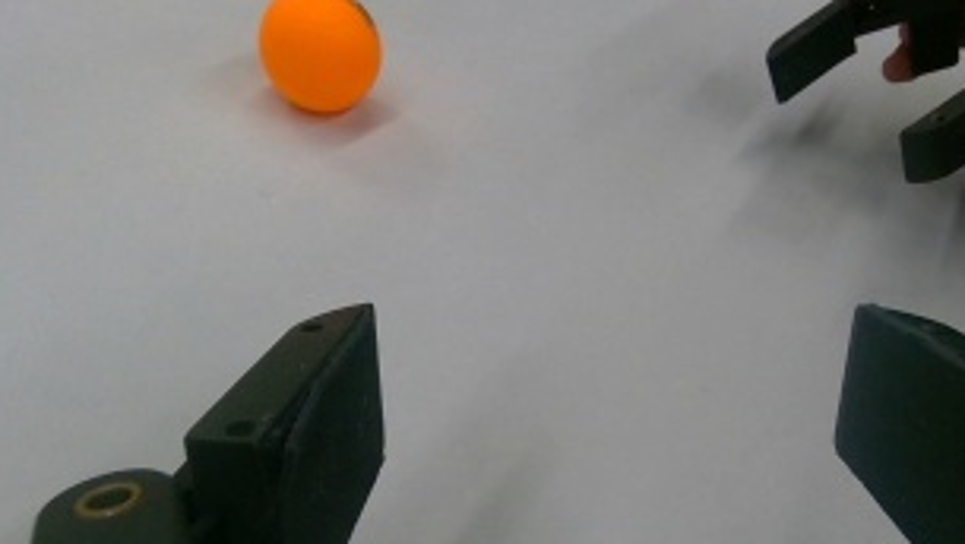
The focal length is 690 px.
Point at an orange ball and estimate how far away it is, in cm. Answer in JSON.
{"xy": [321, 42], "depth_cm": 21.8}
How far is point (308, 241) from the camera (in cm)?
20.5
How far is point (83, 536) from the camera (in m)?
0.06
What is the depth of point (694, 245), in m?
0.25
